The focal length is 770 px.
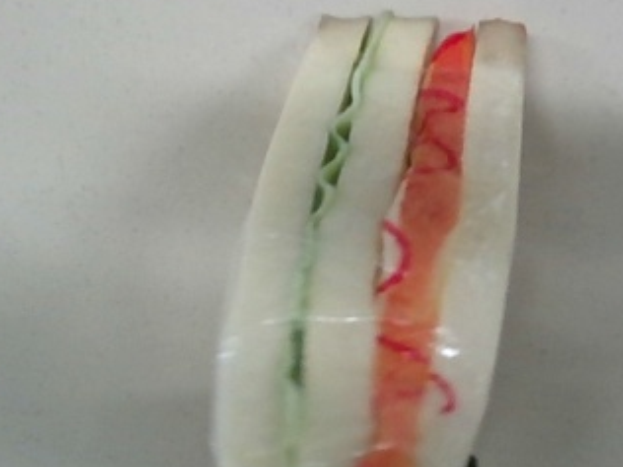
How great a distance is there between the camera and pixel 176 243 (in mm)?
199

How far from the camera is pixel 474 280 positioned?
13.0cm

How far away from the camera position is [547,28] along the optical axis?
0.564 feet

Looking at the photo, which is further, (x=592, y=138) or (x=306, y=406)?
(x=592, y=138)

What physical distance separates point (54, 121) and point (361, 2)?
7.8 centimetres

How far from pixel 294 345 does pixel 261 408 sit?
11mm

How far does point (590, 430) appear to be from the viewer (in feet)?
0.665

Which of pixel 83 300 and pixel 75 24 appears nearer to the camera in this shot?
pixel 75 24

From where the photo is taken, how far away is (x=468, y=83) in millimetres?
157

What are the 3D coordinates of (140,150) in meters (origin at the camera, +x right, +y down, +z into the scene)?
(-0.040, -0.020, 0.192)

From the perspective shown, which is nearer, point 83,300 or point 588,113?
point 588,113

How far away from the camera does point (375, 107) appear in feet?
0.495

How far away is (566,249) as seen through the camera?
188 mm

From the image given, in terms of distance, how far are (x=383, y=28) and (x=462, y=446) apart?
93 mm

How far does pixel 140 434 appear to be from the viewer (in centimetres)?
21.7

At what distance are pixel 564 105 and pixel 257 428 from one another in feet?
0.348

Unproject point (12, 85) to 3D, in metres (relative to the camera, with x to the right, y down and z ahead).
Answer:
(-0.069, -0.034, 0.191)

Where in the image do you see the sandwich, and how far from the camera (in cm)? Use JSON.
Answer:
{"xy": [369, 357], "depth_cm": 12.5}
